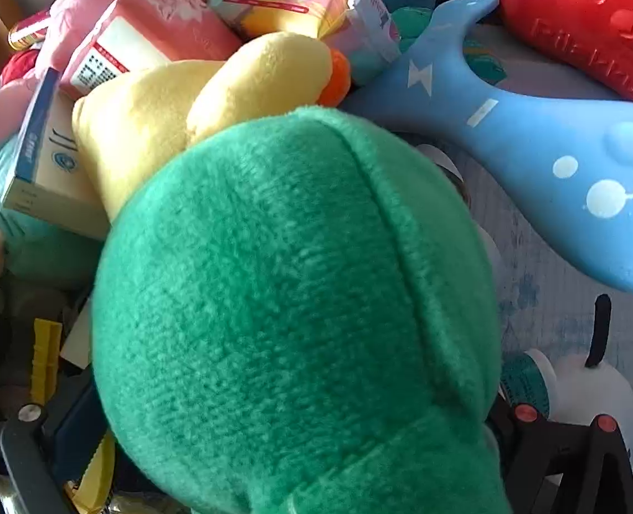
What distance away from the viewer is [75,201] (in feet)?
0.35

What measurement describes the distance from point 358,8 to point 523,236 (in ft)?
0.56

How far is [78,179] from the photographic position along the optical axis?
111 millimetres

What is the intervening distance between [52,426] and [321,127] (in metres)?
0.09

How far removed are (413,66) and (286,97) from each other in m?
0.12

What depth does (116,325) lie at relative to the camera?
0.192ft

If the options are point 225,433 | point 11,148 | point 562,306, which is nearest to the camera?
point 225,433

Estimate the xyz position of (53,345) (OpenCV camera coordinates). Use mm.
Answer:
(-116, 42, 116)

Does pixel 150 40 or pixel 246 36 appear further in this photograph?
pixel 246 36

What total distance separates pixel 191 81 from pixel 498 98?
0.11 metres

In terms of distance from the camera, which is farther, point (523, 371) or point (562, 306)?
point (562, 306)

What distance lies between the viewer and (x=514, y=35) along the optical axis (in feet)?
0.89

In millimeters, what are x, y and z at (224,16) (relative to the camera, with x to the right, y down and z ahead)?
(-42, -119, 133)

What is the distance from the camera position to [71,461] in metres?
0.06

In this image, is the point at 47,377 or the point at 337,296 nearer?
the point at 337,296

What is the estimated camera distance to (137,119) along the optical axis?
0.08m

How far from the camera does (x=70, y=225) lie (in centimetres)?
11.3

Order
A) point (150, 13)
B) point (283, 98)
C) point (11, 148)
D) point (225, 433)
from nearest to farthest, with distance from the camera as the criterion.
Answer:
point (225, 433) → point (283, 98) → point (150, 13) → point (11, 148)

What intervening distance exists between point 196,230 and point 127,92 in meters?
0.07

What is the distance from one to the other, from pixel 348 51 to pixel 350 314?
0.13 m

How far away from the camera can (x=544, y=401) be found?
4.17 inches

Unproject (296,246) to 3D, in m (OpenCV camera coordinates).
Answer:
(-0.003, -0.002, 0.050)

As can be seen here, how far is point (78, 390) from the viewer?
71 mm
